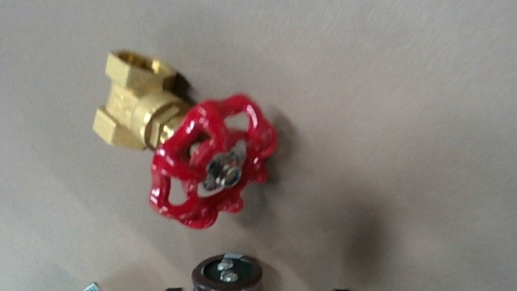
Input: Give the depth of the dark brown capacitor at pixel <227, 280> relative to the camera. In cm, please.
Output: 14.8 centimeters
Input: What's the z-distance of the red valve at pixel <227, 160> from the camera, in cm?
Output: 12.0 centimeters
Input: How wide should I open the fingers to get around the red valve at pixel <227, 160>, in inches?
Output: 1.8 inches
